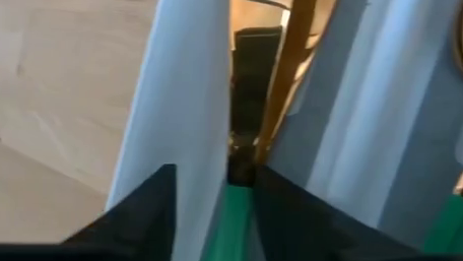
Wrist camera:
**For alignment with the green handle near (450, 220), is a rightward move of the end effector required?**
yes

